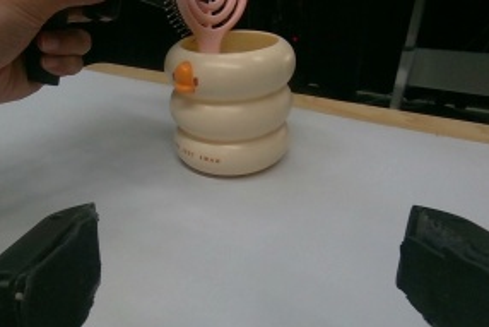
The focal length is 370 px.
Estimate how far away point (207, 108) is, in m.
0.28
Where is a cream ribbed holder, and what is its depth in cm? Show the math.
Position in the image: (231, 101)
Edges: (170, 103), (291, 103)
Size in the image = 291 − 170 = 121 px
True size ≈ 9.6 cm
Depth = focal length × true size ÷ size in the image = 370 × 9.6 ÷ 121 = 29.4 cm
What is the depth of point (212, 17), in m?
0.27
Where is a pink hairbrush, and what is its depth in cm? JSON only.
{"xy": [216, 21], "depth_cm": 27.6}
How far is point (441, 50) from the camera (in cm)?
141.6
